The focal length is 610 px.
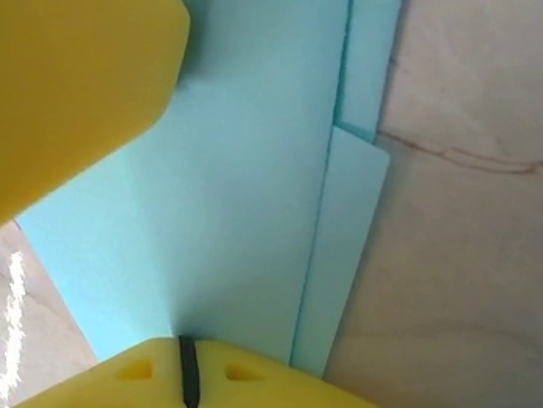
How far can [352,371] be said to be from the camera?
0.265ft

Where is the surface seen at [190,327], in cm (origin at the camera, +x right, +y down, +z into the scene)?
(-1.2, 1.9, 9.4)

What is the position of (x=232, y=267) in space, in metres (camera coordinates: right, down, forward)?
(-0.005, 0.008, 0.084)

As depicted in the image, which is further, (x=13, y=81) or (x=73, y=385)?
(x=73, y=385)

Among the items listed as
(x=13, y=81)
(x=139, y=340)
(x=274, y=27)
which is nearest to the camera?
(x=13, y=81)

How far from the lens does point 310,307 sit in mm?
80

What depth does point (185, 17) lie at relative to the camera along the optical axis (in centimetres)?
6.7

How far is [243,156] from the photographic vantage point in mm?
76

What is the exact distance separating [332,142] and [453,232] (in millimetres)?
15

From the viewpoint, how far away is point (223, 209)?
8.1 cm

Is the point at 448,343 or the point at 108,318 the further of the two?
the point at 108,318

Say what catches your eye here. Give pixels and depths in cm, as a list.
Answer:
- desk (535, 237): 6.2 cm
- sheet (271, 2): 6.5 cm

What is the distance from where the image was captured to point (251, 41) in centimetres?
6.9

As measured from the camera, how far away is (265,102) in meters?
0.071

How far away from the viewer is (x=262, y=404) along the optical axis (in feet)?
0.240

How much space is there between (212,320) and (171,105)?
0.032 meters

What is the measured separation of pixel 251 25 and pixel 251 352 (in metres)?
0.045
